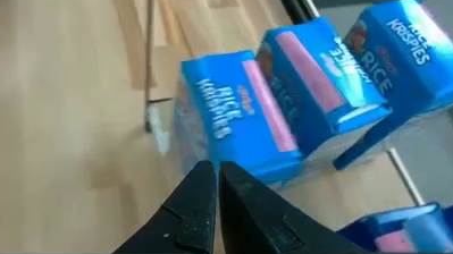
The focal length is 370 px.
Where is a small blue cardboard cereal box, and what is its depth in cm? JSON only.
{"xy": [424, 74], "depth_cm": 21.2}
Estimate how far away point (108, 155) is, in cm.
34.1
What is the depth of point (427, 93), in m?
0.210
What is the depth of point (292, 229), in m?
0.066
